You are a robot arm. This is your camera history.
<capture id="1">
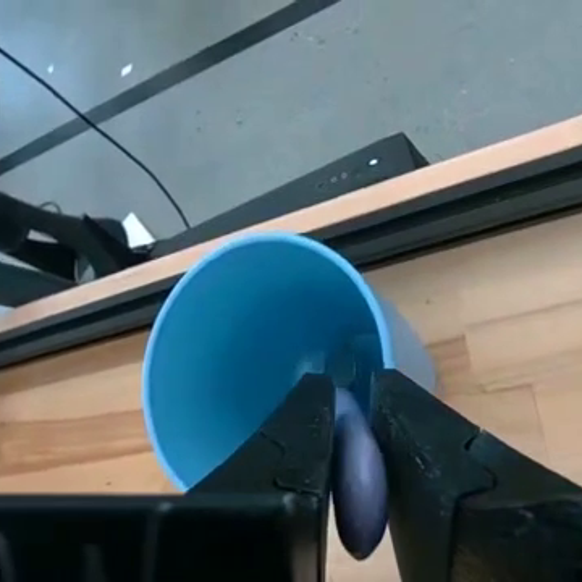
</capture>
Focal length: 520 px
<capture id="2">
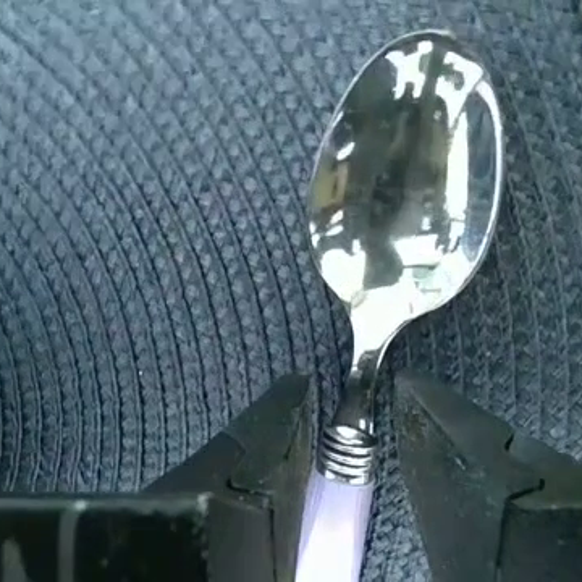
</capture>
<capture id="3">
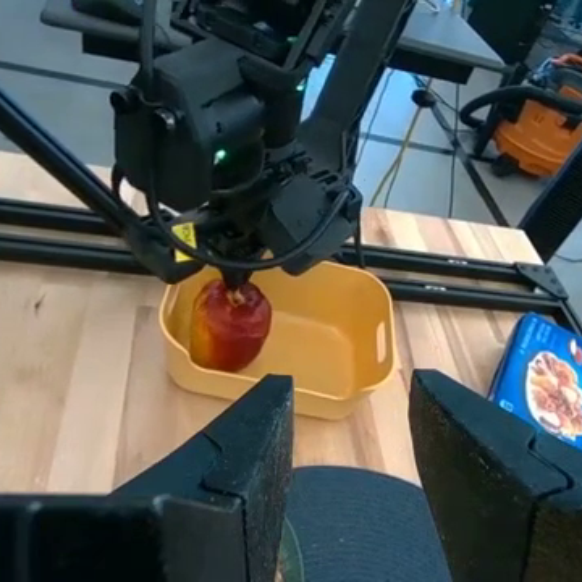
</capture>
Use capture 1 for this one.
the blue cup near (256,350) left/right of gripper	left
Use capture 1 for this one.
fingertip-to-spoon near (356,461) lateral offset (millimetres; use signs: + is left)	3
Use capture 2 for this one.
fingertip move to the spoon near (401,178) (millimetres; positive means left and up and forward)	[-6, 42, -1]
